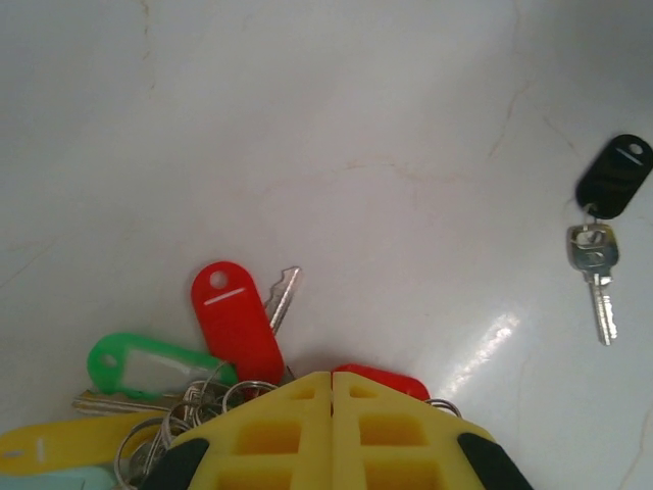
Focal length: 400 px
Q1. how wide is the red tag at (228,305), more than 0.37 inches? Yes or no?
A1. Yes.

Q2. How long would a straight line from the red tag at (228,305) to the silver key at (593,242) be? No need to be exact.
A2. 6 inches.

Q3. checking depth order, the red tag at (228,305) or the silver key at (593,242) nearer the camera?
A3. The red tag.

